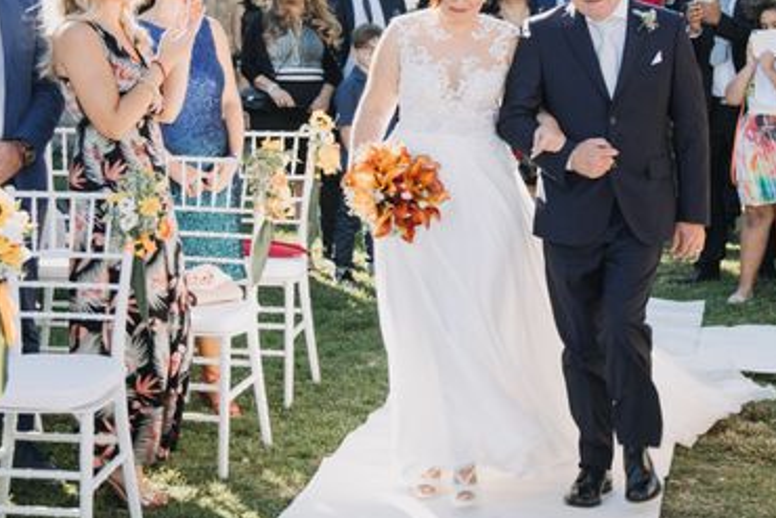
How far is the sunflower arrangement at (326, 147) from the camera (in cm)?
731.2
